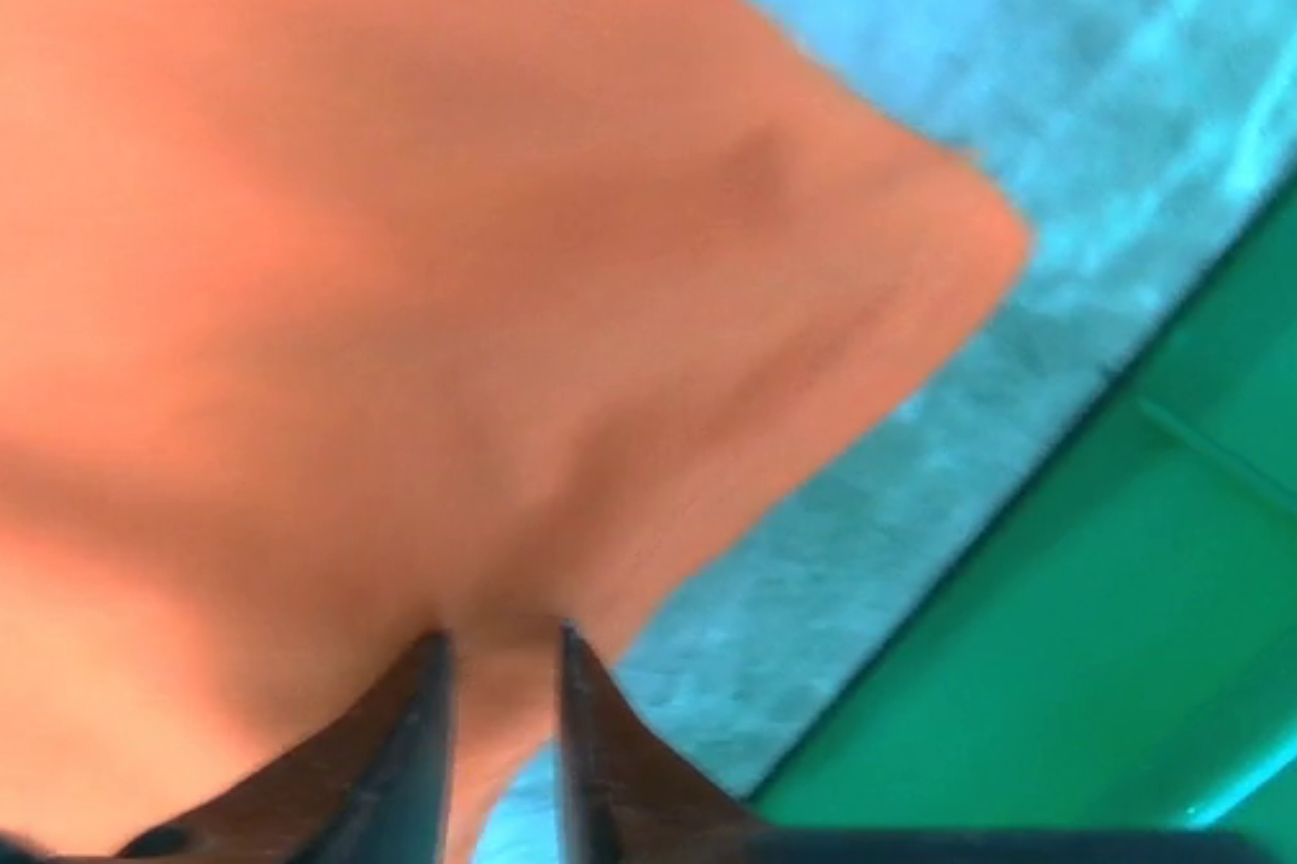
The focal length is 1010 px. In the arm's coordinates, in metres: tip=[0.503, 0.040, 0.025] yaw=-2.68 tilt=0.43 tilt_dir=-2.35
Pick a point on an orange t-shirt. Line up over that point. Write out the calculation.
Orange t-shirt: pixel (214, 306)
Spot straight below the gripper: (492, 636)
Error right in the picture ≈ -0.027 m
Error up in the picture ≈ 0.060 m
Picture right, in the arm's axes = (cos(yaw), sin(yaw)) = (cos(-2.68), sin(-2.68)) = (-0.895, -0.445)
Picture up, in the arm's axes = (-sin(yaw), cos(yaw)) = (0.445, -0.895)
Move = error right · picture right + error up · picture up = -0.027 · (-0.895, -0.445) + 0.060 · (0.445, -0.895) = (0.051, -0.042) m
Goal = tip + move = (0.503, 0.040) + (0.051, -0.042) = (0.554, -0.002) m
Length of the move = √(0.051² + (-0.042)²) = 0.066 m
Lined up to begin with (within 0.02 m)? 0.066 ≥ 0.02, so no
